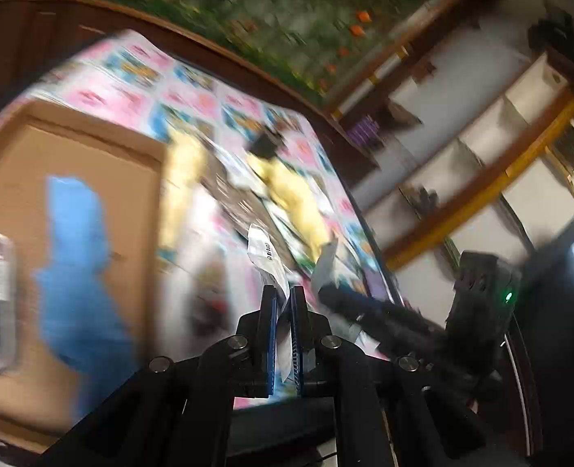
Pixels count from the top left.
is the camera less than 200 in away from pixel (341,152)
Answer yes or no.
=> yes
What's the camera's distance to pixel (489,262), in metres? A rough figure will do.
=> roughly 0.16 m
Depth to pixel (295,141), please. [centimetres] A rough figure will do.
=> roughly 67 cm
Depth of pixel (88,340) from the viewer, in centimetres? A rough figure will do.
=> roughly 10 cm
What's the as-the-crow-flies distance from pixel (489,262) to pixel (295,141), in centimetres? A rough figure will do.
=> roughly 60 cm
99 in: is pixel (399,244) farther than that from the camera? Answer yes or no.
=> no
